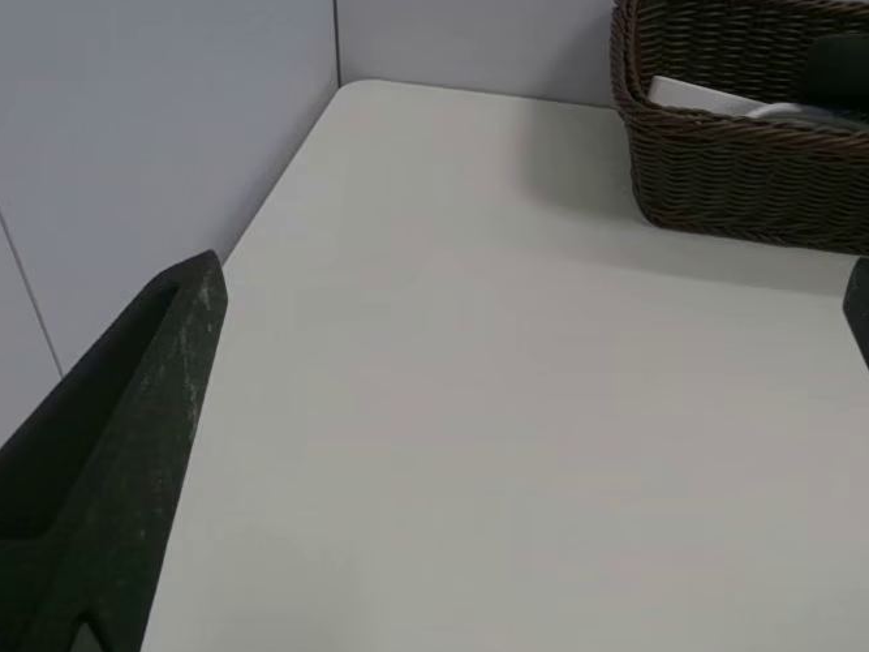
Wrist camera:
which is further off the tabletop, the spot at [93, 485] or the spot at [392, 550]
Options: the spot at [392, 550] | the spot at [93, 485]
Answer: the spot at [93, 485]
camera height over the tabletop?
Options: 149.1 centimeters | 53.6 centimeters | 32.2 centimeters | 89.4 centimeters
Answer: 32.2 centimeters
